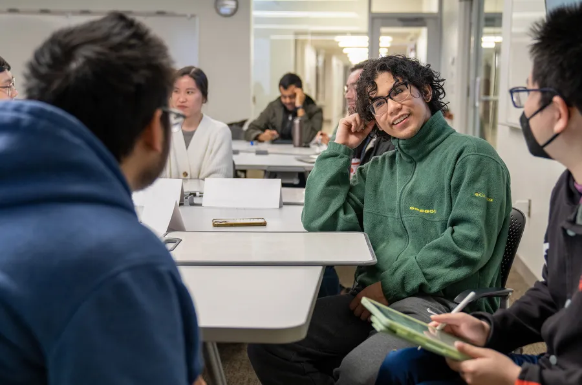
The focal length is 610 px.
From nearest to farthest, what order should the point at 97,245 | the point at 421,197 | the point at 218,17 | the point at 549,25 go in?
the point at 97,245 < the point at 549,25 < the point at 421,197 < the point at 218,17

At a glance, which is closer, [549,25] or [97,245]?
[97,245]

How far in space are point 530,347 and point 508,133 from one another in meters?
2.06

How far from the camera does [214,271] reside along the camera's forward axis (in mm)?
1501

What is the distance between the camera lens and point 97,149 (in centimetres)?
77

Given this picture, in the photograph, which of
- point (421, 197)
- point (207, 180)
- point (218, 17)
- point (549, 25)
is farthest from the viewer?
point (218, 17)

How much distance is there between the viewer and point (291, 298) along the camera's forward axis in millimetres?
1286

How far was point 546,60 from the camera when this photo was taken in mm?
1107

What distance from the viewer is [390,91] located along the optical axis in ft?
6.27

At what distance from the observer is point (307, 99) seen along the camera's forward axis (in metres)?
5.98

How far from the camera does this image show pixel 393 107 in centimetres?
189

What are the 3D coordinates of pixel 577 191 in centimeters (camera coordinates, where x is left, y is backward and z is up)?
(-56, -118, 0)

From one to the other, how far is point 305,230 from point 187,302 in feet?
4.24

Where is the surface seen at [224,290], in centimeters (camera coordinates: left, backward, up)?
(15, -134, -22)

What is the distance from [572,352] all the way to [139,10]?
7.89m

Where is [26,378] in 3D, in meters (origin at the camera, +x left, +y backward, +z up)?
(0.33, -0.75, -0.23)

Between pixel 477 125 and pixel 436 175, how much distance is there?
16.9 feet

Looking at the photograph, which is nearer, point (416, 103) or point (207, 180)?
point (416, 103)

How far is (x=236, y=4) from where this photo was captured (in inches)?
313

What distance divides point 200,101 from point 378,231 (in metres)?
1.82

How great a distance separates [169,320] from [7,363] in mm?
197

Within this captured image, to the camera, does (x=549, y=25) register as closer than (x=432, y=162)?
Yes

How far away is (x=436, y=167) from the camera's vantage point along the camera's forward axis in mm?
1805
